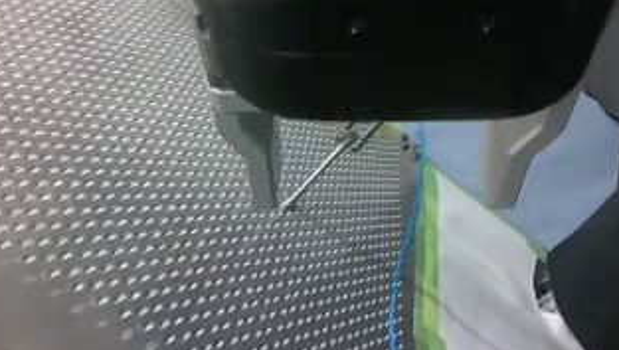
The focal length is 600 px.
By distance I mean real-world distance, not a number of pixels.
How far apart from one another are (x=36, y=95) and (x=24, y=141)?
63 mm

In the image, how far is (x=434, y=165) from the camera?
3.549 feet

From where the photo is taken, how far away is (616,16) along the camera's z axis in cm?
147.0

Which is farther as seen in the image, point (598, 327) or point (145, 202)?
point (598, 327)

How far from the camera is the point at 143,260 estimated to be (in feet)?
1.67

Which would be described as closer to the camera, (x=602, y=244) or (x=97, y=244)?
(x=97, y=244)

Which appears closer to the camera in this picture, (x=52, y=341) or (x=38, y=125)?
(x=52, y=341)

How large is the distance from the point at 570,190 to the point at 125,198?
3.486 ft

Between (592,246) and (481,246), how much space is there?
0.21m

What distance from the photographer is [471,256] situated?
3.041 ft

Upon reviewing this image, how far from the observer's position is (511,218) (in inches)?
45.16

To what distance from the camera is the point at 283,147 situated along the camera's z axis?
2.556 ft

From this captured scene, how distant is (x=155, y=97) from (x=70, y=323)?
309mm

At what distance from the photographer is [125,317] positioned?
0.47m

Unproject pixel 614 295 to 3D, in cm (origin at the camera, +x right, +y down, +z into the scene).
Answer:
(49.2, 19.5, 95.5)

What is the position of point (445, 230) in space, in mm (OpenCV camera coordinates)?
(212, 86, 925)

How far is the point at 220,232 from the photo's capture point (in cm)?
59.3

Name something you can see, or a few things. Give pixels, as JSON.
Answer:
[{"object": "post", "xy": [325, 163]}]
